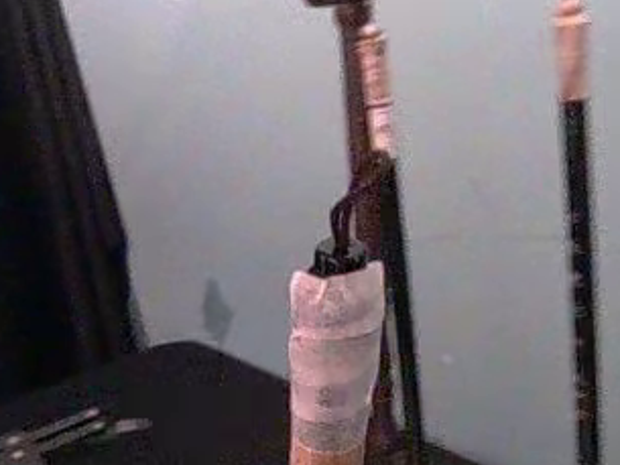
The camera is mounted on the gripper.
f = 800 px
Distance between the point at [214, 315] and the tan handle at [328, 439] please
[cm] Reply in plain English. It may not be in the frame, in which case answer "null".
It comes to 74.5 cm.
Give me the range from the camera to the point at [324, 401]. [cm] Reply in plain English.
It's 11.6 cm away.
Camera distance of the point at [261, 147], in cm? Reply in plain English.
I'd estimate 70.1 cm.
